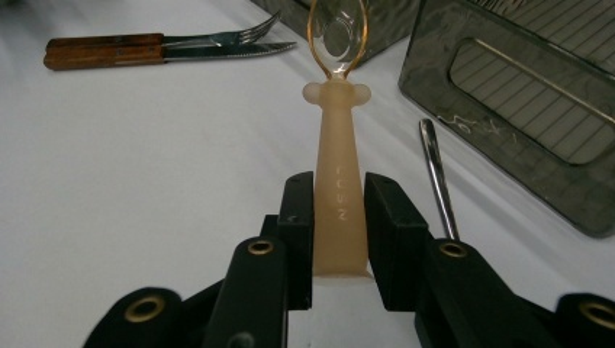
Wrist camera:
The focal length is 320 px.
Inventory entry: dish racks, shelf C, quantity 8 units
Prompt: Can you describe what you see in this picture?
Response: Black gripper fingers are around the beige handle of a clear-tipped spoon over a white surface, with a wooden-handled fork and knife, a slim metal handle and grey translucent containers nearby.

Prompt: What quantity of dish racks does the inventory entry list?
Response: 8 units

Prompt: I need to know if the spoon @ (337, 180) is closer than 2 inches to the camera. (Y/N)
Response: N

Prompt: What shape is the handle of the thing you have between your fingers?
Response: Long and tapered, wider at the base

